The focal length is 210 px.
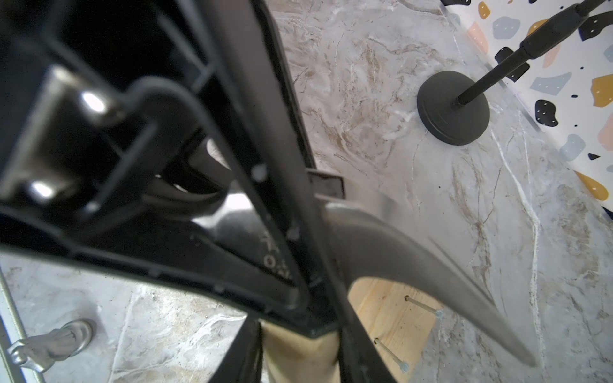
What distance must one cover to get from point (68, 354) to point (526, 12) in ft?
2.348

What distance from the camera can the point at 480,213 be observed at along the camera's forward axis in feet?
1.026

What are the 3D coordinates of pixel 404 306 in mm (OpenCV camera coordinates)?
(112, 117, 232)

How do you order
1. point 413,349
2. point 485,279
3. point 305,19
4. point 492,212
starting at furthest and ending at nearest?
1. point 305,19
2. point 492,212
3. point 485,279
4. point 413,349

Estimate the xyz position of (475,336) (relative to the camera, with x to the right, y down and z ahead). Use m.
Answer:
(0.222, 0.174, 0.274)

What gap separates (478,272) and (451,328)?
81 mm

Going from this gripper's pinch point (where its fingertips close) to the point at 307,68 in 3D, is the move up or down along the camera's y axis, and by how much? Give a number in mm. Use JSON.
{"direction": "up", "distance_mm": 223}

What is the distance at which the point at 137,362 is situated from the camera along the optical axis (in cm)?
22.2

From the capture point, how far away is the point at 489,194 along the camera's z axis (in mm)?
322

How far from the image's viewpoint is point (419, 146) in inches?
12.72

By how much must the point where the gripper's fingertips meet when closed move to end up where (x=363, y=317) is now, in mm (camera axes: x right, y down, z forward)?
(64, 73, 130)

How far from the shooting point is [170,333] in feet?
0.758

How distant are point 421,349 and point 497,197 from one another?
243mm

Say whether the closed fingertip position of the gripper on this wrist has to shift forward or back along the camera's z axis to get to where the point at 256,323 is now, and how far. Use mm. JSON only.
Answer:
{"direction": "back", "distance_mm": 17}

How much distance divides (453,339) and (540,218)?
22.5 centimetres

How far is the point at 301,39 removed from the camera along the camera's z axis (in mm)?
336

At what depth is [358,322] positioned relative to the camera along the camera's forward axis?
78mm

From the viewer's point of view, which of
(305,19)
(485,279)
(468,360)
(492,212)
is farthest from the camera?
(305,19)

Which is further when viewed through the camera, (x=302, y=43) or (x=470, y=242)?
(x=302, y=43)

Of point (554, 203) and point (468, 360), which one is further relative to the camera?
point (554, 203)

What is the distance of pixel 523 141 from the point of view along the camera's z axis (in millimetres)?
353

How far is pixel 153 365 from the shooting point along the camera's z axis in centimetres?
22.3

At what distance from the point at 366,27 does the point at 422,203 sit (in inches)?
11.20

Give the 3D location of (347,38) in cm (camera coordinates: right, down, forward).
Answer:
(7.5, -22.9, 34.9)

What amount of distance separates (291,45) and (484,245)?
393 mm

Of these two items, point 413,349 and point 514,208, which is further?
point 514,208

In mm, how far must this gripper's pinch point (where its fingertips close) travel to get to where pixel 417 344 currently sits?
204
